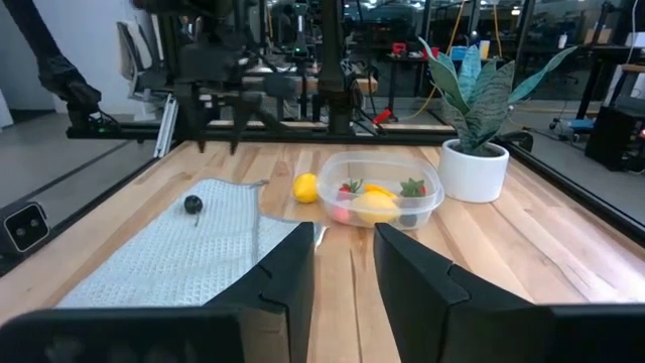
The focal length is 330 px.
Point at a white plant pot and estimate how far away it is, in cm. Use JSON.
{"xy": [471, 174], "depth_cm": 48.1}
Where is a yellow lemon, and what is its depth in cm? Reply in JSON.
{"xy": [303, 190], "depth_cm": 46.7}
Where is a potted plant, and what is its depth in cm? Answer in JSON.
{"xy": [480, 95], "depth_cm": 43.3}
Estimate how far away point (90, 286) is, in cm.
29.7
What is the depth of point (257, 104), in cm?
40.9
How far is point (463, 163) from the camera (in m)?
0.482
